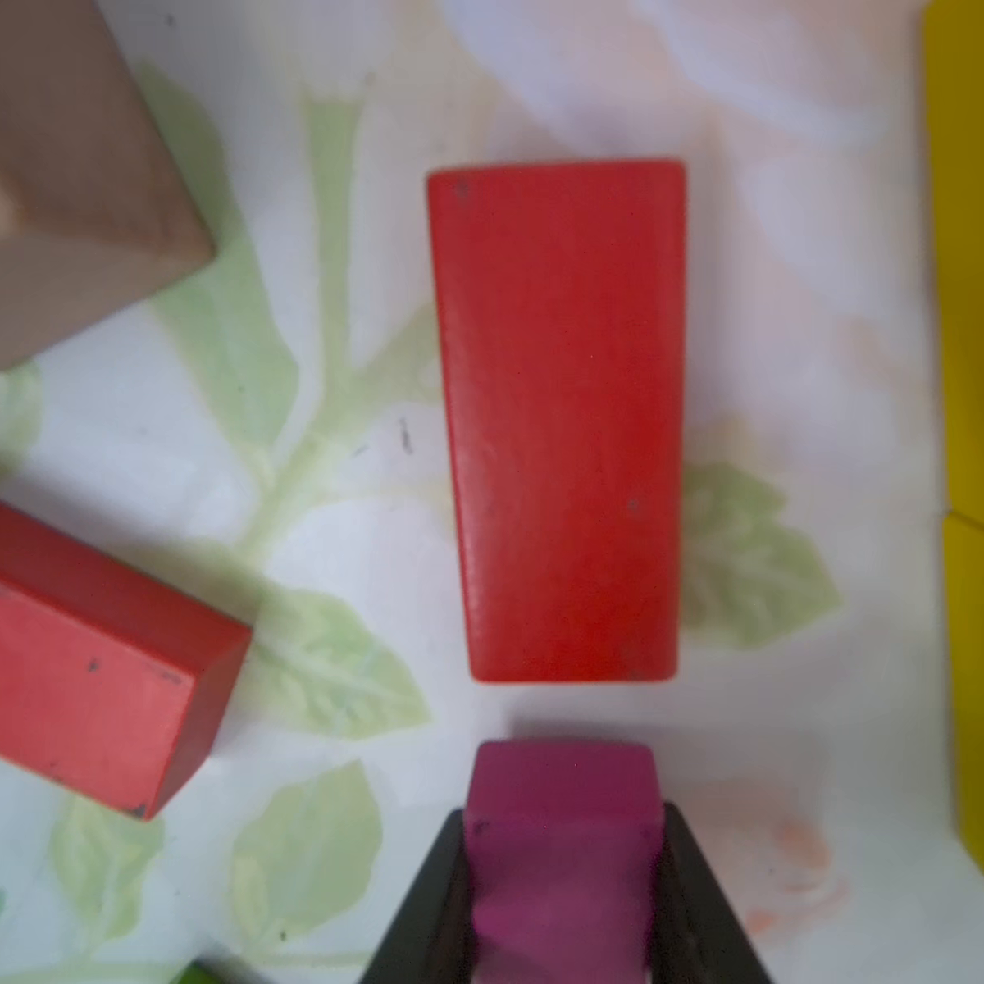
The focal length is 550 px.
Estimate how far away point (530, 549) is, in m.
0.073
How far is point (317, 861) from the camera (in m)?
0.109
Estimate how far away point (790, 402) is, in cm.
8.0
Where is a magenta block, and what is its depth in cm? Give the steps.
Pixel: (567, 801)
Endpoints: (469, 862), (656, 862)
Span in pixels = 656 − 469 = 187 px
Actual span ≈ 2.7 cm
Depth = focal length × actual span ÷ span in pixels = 550 × 2.7 ÷ 187 = 7.9 cm
